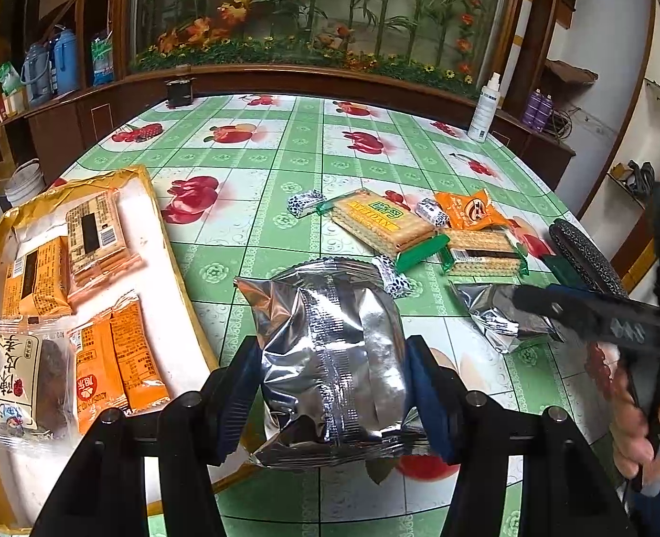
- How far back from the surface at 339,50 is the surface at 554,188 along the optical axis? Answer in a sentence.
- The surface at 554,188 sits 26.7cm further back.
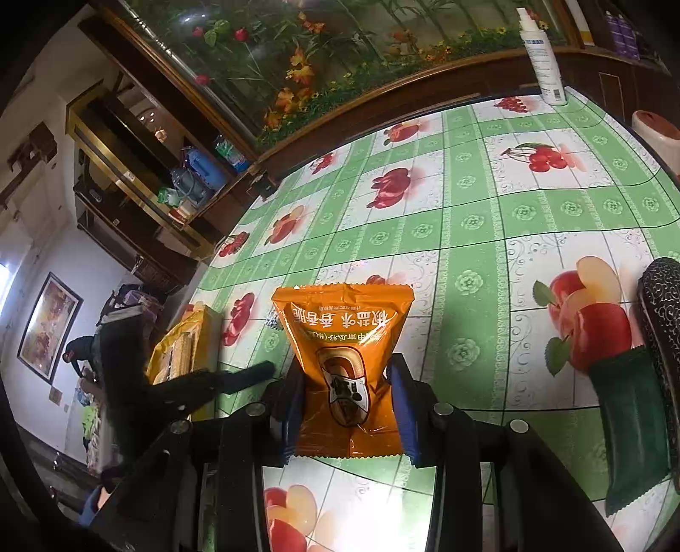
- How far back from the surface at 241,314 is the surface at 172,176 along the optical axis? Answer in a sentence.
- The surface at 172,176 sits 104.0cm further back.
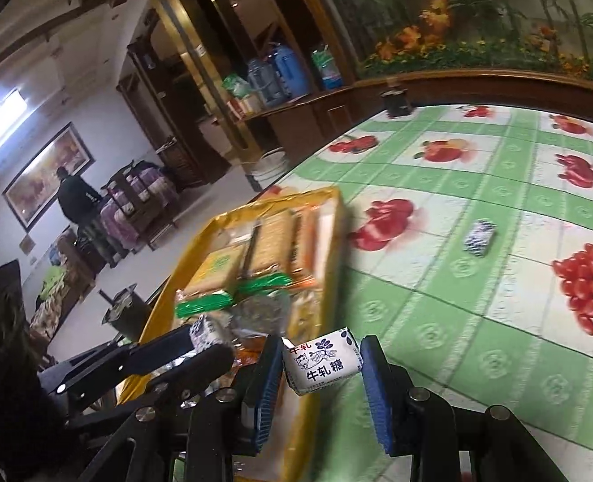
- How far back from the surface at 157,268 is the surface at 153,237 along the optical axis? Answer in a sentence.
- The surface at 153,237 sits 61.3cm further back.
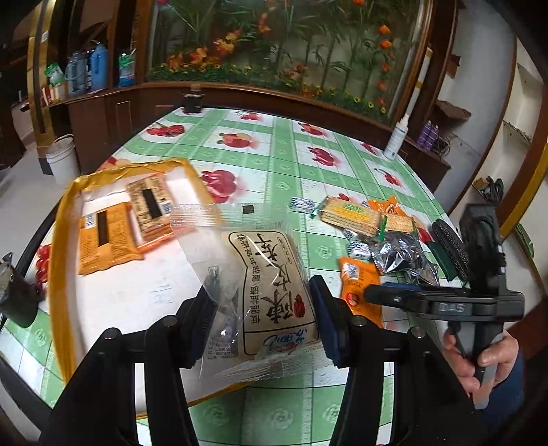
- How far back from the surface at 99,246 is the surface at 362,163 along the optical axis? Answer in a sentence.
- The surface at 362,163 sits 32.9cm further back.
